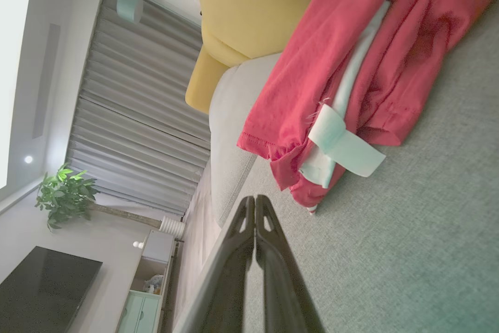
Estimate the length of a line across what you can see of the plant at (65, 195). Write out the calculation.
Real span ≈ 67.6 cm
Endpoints: (58, 170), (73, 218)
Span in pixels = √((73 - 58)² + (218 - 170)²) = 50 px
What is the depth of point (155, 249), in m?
2.817
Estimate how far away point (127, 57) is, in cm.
309.0
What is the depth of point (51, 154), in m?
3.377
